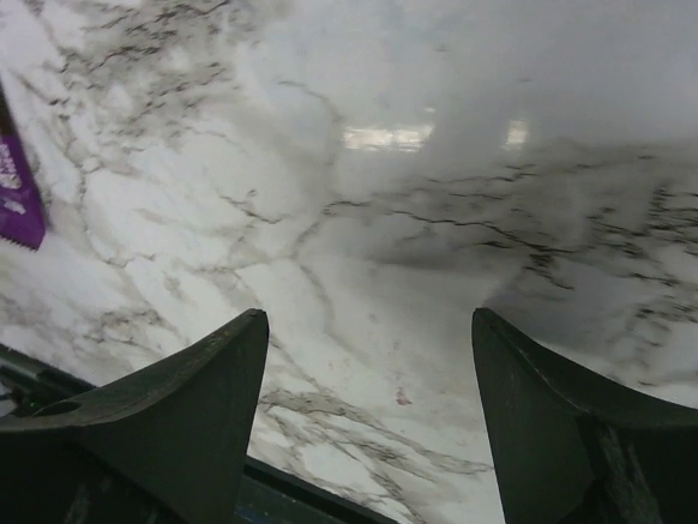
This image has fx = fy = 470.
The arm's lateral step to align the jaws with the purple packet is 20.0 centimeters to the left.
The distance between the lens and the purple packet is 26.4 centimeters.
